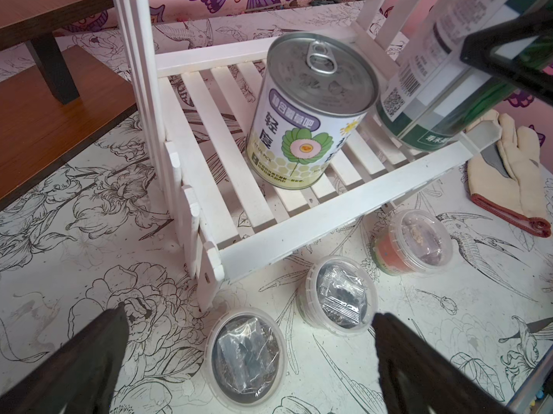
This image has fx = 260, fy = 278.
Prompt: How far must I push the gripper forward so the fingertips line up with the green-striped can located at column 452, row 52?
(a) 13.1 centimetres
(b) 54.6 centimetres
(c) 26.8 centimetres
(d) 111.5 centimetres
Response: a

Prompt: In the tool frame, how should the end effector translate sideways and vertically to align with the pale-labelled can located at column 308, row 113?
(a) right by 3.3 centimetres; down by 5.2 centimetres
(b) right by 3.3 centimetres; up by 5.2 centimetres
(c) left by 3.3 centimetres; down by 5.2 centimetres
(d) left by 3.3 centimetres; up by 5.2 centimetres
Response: b

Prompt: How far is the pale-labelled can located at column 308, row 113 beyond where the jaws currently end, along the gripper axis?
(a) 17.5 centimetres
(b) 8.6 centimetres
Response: b

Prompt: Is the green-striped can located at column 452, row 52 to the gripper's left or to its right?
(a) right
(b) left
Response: a

